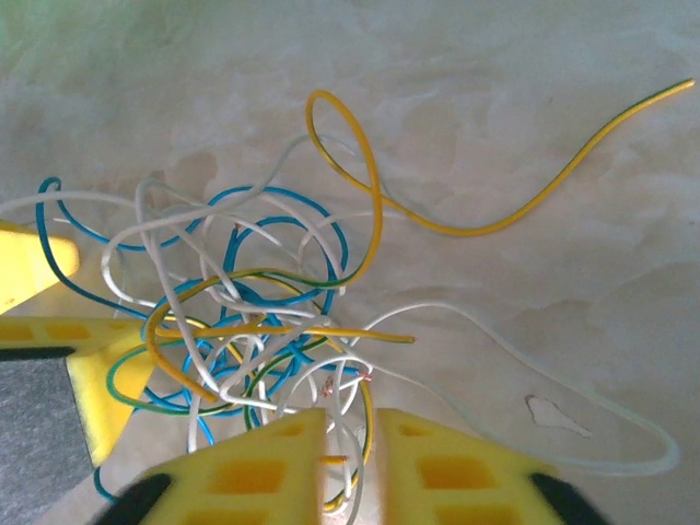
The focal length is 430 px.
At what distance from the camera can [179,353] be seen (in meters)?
0.16

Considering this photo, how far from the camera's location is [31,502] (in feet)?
0.33

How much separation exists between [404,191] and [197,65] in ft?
0.40

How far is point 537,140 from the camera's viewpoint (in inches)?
4.85

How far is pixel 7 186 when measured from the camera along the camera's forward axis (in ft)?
0.80

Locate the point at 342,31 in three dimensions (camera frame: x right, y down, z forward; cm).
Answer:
(-0.3, -8.8, 15.9)

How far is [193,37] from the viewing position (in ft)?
0.64

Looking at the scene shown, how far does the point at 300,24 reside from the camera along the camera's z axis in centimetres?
16.9

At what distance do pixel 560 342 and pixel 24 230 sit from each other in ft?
0.72

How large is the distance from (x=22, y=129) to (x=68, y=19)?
0.226 feet

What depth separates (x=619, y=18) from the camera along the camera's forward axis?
4.68 inches

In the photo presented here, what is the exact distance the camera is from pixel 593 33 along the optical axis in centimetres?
12.1

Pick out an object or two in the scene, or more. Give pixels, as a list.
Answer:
- cables (243, 317)

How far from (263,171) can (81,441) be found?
4.14 inches

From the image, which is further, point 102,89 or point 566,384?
point 102,89

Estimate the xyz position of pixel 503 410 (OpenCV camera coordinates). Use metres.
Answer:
(0.041, 0.039, 0.116)

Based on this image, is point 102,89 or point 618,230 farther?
point 102,89
